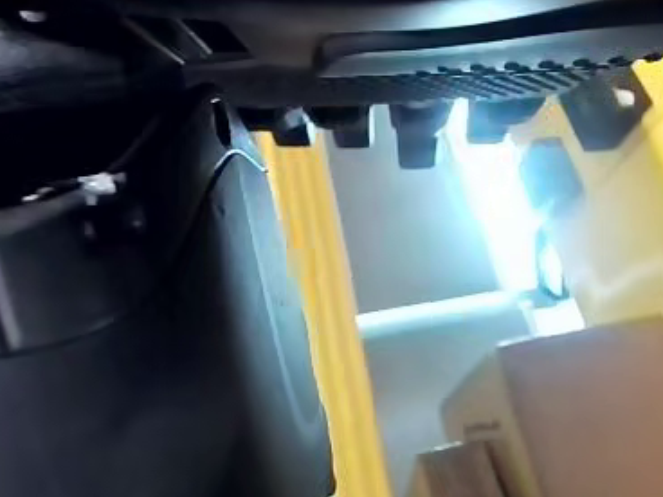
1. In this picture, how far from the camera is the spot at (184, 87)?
Approximately 2.8 inches.
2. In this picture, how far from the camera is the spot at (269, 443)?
Approximately 3.2 inches.
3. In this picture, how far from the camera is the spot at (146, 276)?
Approximately 2.4 inches.
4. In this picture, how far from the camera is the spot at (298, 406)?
Approximately 3.6 inches.
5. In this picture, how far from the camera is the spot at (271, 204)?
Approximately 4.0 inches.
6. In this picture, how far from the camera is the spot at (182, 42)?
Approximately 2.6 inches.
